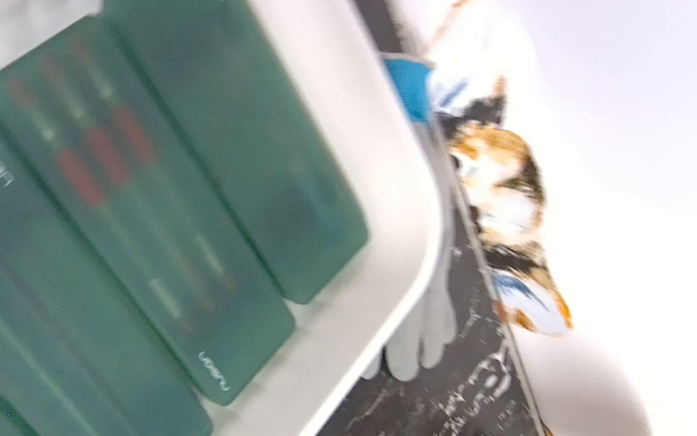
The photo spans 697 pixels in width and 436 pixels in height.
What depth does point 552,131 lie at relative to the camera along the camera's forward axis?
407mm

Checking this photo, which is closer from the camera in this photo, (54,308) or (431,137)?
(54,308)

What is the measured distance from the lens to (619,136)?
384 mm

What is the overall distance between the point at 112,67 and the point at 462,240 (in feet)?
1.015

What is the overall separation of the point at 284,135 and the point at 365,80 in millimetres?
51

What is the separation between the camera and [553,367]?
1.662 feet

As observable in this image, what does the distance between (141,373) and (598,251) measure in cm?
36.7

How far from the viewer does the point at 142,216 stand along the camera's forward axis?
0.221m

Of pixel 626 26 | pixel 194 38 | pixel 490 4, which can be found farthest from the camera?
pixel 490 4

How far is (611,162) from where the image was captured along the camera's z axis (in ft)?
1.295

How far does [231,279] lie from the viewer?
0.832 feet

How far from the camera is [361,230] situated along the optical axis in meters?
0.313

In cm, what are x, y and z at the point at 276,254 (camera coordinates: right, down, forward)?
(-4.3, 2.0, 27.3)

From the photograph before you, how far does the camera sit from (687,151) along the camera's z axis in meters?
0.365

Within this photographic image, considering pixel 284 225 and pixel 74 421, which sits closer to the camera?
pixel 74 421

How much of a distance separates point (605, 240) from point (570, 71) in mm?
127

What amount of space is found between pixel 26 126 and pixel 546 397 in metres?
0.522

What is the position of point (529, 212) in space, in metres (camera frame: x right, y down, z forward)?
(0.144, -0.001, 0.446)

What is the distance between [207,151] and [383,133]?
0.100m

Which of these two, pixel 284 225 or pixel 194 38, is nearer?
pixel 194 38

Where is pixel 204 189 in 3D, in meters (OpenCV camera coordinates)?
(-0.078, -0.014, 0.243)

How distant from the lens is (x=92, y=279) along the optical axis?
0.205 meters

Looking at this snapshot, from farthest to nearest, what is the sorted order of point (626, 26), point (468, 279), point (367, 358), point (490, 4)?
1. point (468, 279)
2. point (490, 4)
3. point (626, 26)
4. point (367, 358)
